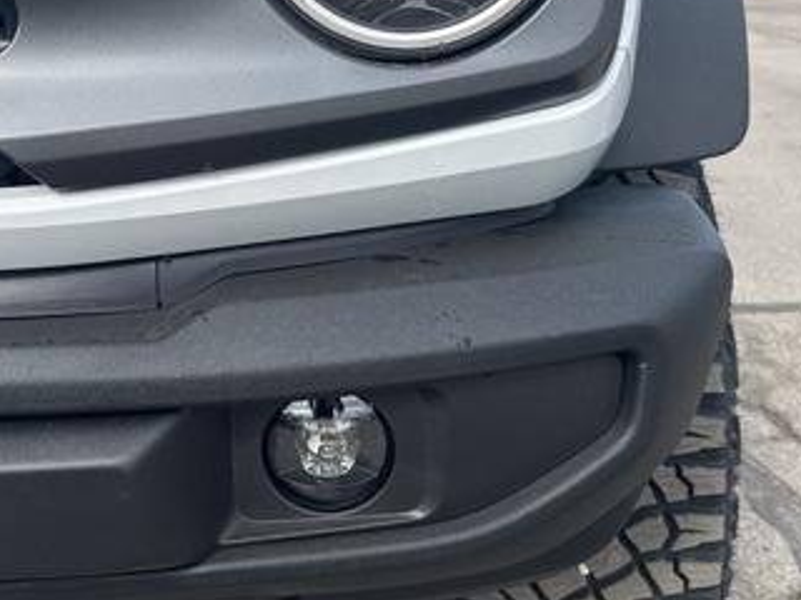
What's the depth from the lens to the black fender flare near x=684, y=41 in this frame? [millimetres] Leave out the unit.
1312
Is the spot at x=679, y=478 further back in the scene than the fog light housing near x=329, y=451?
Yes
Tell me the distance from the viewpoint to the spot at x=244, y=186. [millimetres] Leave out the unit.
1154
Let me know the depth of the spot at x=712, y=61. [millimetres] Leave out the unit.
1303
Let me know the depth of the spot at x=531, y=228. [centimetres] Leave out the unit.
120.1
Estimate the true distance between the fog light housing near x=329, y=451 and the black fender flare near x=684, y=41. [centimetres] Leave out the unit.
44.8
